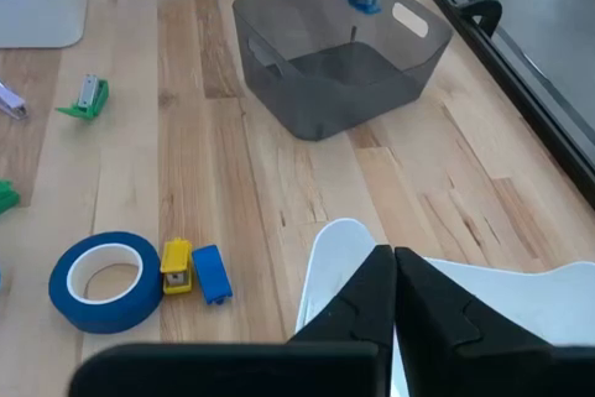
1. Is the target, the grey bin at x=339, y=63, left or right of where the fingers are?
left
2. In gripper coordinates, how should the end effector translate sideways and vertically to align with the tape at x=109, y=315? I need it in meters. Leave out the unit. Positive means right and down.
[-0.158, 0.097]
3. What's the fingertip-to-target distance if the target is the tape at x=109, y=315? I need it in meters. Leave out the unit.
0.211
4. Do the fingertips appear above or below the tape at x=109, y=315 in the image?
above
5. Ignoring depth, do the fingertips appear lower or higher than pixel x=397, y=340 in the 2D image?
higher
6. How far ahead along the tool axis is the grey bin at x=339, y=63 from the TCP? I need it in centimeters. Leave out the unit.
41.0
